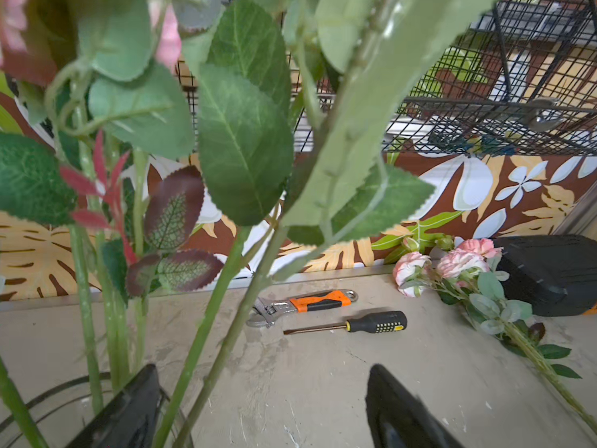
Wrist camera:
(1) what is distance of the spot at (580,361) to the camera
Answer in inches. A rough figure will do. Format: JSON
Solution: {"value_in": 19}
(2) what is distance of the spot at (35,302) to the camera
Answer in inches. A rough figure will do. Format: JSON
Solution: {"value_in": 14}
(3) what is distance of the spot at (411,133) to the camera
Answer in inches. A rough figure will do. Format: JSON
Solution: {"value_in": 10}
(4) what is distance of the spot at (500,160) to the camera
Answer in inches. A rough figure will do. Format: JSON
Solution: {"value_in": 21}
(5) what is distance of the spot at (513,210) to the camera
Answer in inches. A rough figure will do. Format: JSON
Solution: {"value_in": 25}
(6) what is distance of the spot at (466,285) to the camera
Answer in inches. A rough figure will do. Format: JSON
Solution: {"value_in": 19}
